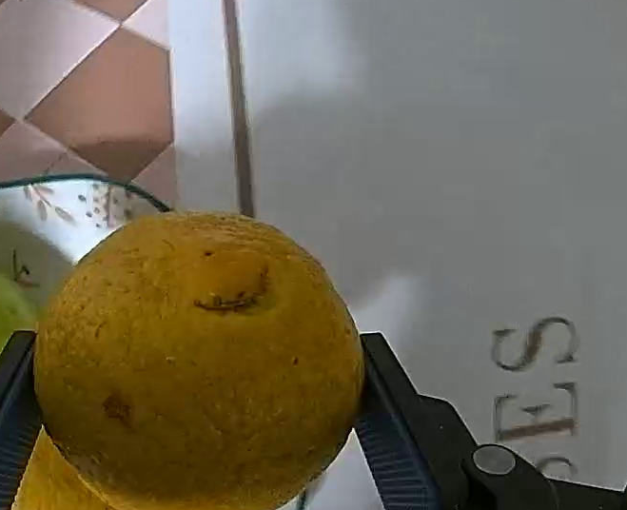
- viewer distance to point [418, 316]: 7.0 inches.
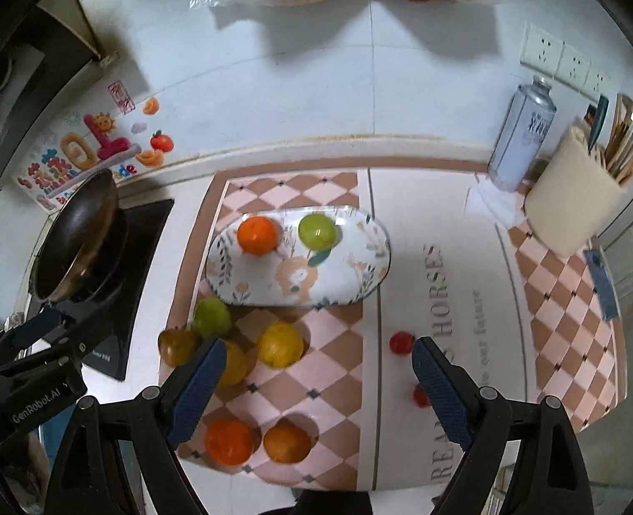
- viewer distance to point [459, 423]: 2.4 inches.
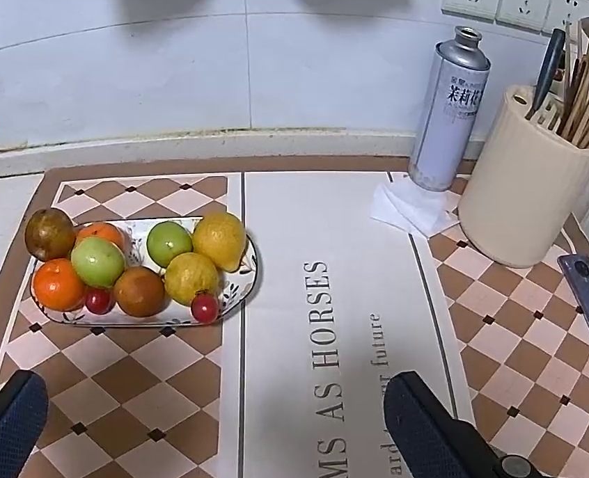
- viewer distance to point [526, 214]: 19.0 inches.
